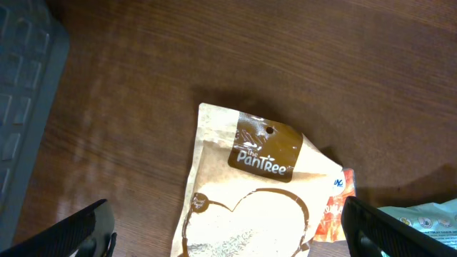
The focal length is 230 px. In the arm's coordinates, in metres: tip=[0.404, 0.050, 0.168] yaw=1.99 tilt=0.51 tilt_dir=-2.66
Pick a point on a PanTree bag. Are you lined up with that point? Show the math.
PanTree bag: pixel (262, 175)
Where the gripper would land: (232, 167)
Gap right in the image: about 0.033 m
Gap up in the image: about -0.008 m
Image right, in the arm's axes = (cos(yaw), sin(yaw)) = (cos(1.99), sin(1.99)) = (-0.407, 0.913)
Image up, in the arm's axes = (-sin(yaw), cos(yaw)) = (-0.913, -0.407)
Move = gap right * image right + gap up * image up = 0.033 * (-0.407, 0.913) + (-0.008) * (-0.913, -0.407) = (-0.006, 0.033) m
Target = tip + move = (0.404, 0.050) + (-0.006, 0.033) = (0.398, 0.083) m
Distance to move = sqrt((-0.006)^2 + 0.033^2) = 0.034 m
Lined up (within 0.02 m)? 0.034 >= 0.02, so no
